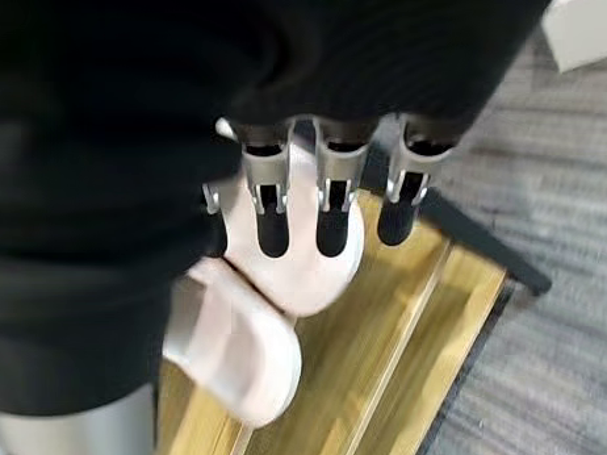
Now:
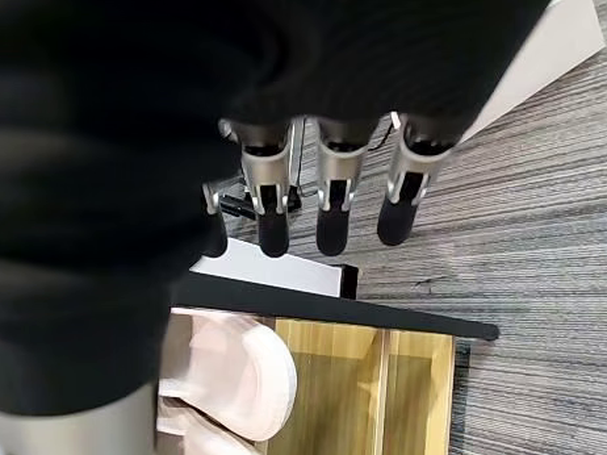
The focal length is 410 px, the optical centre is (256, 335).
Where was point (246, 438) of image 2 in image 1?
[277, 305]
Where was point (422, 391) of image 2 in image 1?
[448, 321]
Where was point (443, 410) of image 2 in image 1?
[462, 347]
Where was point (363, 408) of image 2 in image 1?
[392, 318]
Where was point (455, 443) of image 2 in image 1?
[456, 381]
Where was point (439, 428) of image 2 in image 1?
[451, 362]
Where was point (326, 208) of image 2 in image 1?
on the gripper
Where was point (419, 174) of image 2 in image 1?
on the gripper
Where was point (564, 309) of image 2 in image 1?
out of view
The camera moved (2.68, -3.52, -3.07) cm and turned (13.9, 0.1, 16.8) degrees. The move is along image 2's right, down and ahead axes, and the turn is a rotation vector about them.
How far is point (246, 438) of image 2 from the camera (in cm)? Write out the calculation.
In image 1: (277, 305)
Lens distortion: small
Without the rotation = (277, 305) rotated by (-13.9, -0.1, -16.8) degrees = (281, 399)
Disparity in y = 399 − 438 = -39 px
Pixels from centre = 399 − 335 = 64 px
Depth = (focal length × move down − pixels from centre × move ahead) ÷ disparity = (410 × (-3.52) − 64 × (-3.07)) ÷ (-39) = (-1443.2 − (-196.48)) ÷ (-39) = -1246.72 ÷ (-39) = 32.0 cm
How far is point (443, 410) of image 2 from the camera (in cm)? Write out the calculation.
In image 1: (462, 347)
Lens distortion: small
Without the rotation = (462, 347) rotated by (-13.9, -0.1, -16.8) degrees = (474, 385)
Disparity in x = 474 − 443 = 31 px
Pixels from centre = 474 − 256 = 218 px
Depth = (focal length × move right − pixels from centre × move ahead) ÷ disparity = (410 × 2.68 − 218 × (-3.07)) ÷ 31 = (1098.8 − (-669.26)) ÷ 31 = 1768.06 ÷ 31 = 57.0 cm
